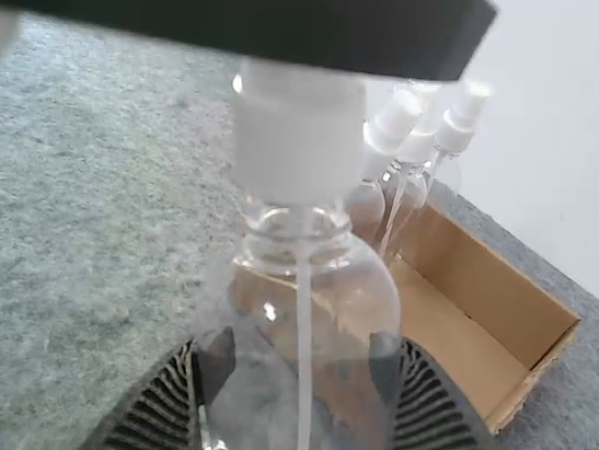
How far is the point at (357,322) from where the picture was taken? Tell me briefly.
The depth of the point at (357,322) is 3.8 inches.
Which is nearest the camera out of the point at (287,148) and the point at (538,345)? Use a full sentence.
Between the point at (287,148) and the point at (538,345), the lens is nearest to the point at (287,148).
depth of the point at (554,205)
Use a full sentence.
Measured from the camera, the point at (554,205) is 19.7 inches away.
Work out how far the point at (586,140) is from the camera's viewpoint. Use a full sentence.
The distance between the lens and the point at (586,140) is 18.4 inches.
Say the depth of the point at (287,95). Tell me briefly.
The depth of the point at (287,95) is 2.9 inches.
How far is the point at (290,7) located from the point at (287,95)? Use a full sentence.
A straight line from the point at (290,7) to the point at (287,95) would be 0.7 inches long.
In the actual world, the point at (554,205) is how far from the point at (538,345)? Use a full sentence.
The distance from the point at (554,205) to the point at (538,345) is 8.2 inches.
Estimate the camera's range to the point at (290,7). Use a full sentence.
The picture puts the point at (290,7) at a depth of 2.2 inches.
